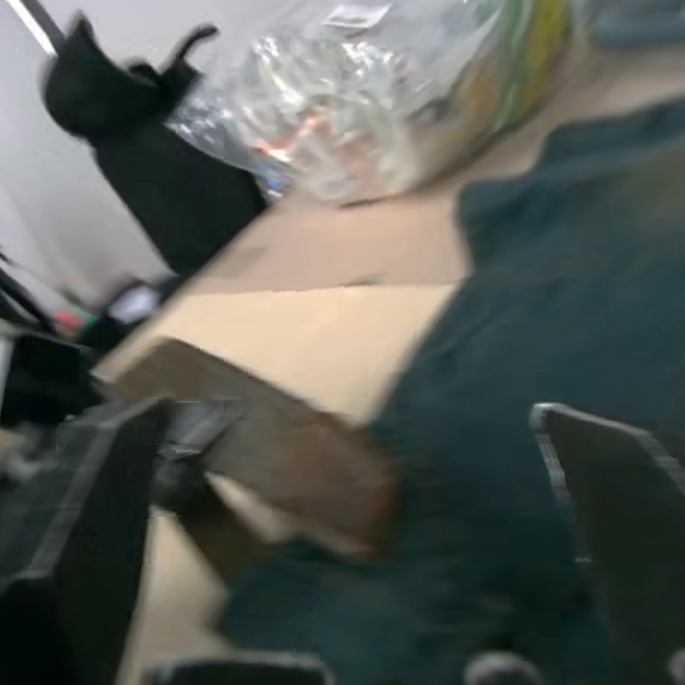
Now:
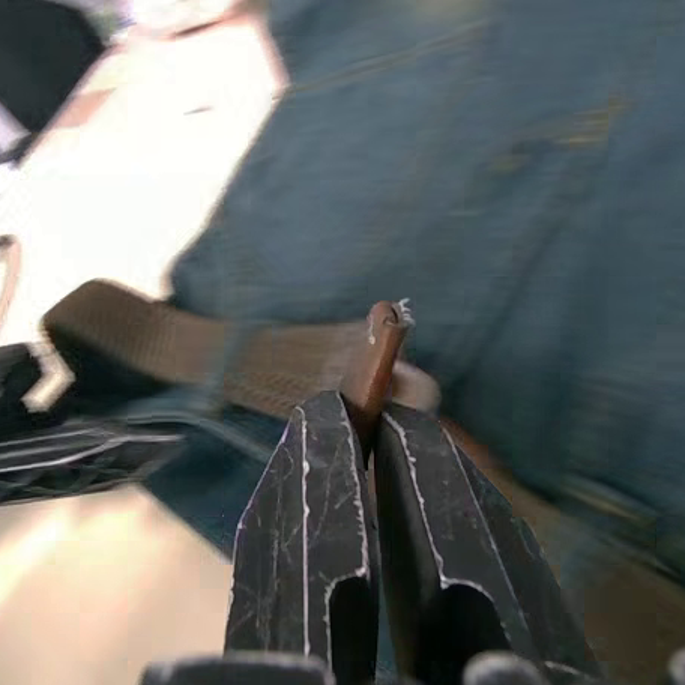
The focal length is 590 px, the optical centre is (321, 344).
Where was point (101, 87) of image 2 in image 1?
[258, 245]
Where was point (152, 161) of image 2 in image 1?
[310, 326]
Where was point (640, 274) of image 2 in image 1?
out of view
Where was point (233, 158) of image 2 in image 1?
[404, 340]
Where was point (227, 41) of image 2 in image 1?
[396, 218]
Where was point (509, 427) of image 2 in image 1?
out of view
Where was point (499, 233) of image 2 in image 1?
out of view
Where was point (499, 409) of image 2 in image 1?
out of view
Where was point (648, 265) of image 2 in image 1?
out of view
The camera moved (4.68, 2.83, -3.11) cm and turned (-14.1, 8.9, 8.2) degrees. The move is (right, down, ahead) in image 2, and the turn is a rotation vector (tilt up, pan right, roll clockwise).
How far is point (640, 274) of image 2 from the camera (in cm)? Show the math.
Same point in image 1: out of view, so can't triangulate
Estimated depth ≈ 17.7 cm
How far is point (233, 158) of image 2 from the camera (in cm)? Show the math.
Same point in image 1: (404, 340)
Lens distortion: small
Corrected for the turn = (404, 340) rotated by (14.1, -8.9, -8.2) degrees = (301, 187)
Parallax in x = 301 − 233 = 68 px
Pixels from centre = 301 − 321 = -20 px
Depth = (focal length × move right − pixels from centre × move ahead) / parallax = (590 × 4.68 − (-20) × (-3.11)) / 68 = (2761.2 − 62.2) / 68 = 2699 / 68 = 39.7 cm
